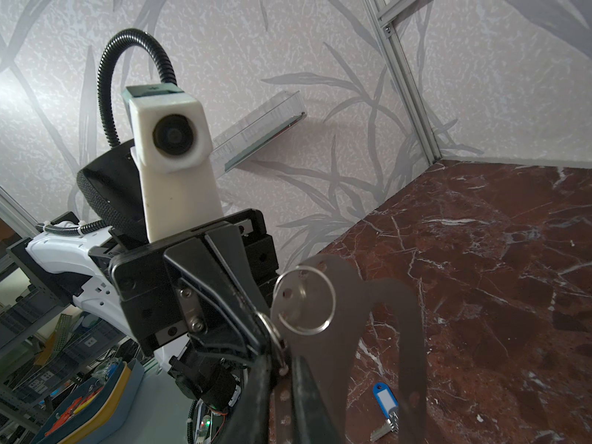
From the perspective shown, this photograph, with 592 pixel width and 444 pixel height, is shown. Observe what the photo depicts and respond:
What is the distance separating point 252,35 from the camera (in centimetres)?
62.3

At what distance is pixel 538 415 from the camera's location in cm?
26.9

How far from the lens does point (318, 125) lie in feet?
2.37

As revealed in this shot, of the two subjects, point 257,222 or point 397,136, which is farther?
point 397,136

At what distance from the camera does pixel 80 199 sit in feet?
2.00

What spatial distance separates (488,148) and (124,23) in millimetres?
911

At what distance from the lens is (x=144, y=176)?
129mm

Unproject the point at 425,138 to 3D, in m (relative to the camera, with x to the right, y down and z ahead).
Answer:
(0.385, -0.234, 0.788)

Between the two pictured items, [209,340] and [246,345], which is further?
[209,340]

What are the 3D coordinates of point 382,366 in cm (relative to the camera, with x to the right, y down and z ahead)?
(12.7, 20.4, 38.5)

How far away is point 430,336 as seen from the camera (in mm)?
384

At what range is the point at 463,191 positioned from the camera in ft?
1.95

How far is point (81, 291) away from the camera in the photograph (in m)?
0.38

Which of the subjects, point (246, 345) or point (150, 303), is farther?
point (150, 303)

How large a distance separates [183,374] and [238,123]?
0.54 meters

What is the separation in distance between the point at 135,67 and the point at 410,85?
2.357 feet

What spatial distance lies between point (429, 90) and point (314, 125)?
1.028 ft
